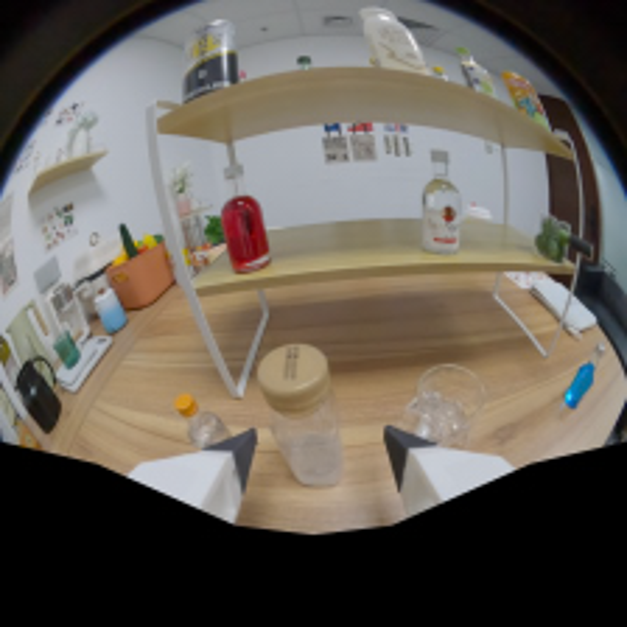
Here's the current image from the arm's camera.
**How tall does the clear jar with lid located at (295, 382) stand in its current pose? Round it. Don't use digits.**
fifteen centimetres

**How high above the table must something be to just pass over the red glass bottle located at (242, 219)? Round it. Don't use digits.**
twenty-two centimetres

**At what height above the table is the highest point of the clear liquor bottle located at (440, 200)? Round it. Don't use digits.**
twenty-five centimetres

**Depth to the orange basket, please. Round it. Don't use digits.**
fifty-five centimetres

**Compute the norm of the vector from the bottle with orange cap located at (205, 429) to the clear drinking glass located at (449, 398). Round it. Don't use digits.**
twenty-three centimetres

